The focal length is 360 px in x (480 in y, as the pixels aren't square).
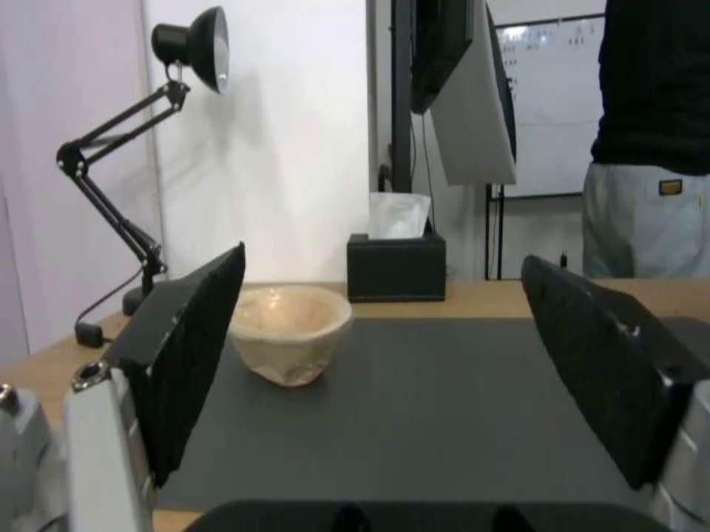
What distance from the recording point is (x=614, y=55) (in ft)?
3.412

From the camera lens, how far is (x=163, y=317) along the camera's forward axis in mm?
95

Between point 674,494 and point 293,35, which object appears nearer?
point 674,494

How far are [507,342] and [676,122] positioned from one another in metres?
0.821

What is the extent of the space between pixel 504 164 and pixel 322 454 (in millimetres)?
1666

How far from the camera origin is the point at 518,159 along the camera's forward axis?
2609 millimetres

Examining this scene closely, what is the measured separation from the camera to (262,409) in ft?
1.334

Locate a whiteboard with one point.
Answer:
(551, 96)

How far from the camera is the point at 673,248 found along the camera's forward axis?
3.162 feet

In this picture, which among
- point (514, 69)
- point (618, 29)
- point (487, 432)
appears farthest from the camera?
point (514, 69)

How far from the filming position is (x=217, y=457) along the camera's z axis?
0.335 m

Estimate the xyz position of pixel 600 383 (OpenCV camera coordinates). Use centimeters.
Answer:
(6.5, 2.3, 9.2)

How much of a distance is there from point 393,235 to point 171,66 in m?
0.540

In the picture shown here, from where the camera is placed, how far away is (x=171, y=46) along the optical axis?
0.697 meters

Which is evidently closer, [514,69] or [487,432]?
[487,432]

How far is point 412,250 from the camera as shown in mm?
718

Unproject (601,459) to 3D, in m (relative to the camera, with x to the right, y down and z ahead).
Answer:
(0.222, 0.128, 0.313)

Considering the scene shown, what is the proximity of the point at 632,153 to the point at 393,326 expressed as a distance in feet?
2.944
